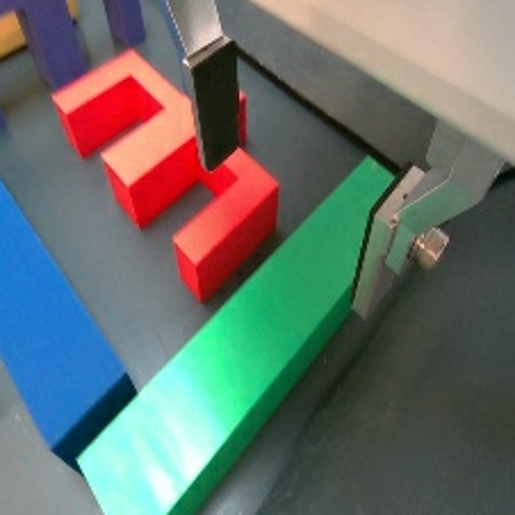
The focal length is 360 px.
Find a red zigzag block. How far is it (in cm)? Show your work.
Pixel: (156, 162)
Edge pixels: (78, 81), (249, 251)
Size in pixels = sqrt((249 - 78)^2 + (251 - 81)^2) = 241 px
Actual size ≈ 16.0 cm
Depth = focal length * actual size / size in pixels = 360 * 16.0 / 241 = 23.9 cm
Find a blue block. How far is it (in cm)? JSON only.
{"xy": [67, 374], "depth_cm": 15.7}
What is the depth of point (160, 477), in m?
0.141
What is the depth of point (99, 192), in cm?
25.3
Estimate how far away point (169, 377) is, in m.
0.158
